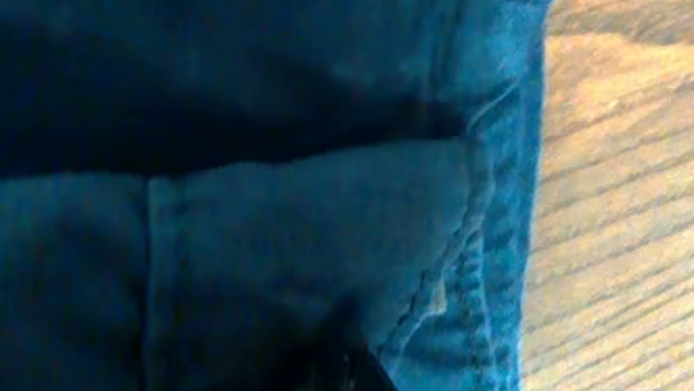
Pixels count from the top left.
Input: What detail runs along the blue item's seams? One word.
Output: Stitching
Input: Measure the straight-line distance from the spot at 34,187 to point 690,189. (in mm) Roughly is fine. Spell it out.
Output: one hundred six millimetres
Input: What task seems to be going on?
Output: Handling or folding a garment
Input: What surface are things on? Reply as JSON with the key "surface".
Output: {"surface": "light brown wood"}
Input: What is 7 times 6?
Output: Seven times six is 42.
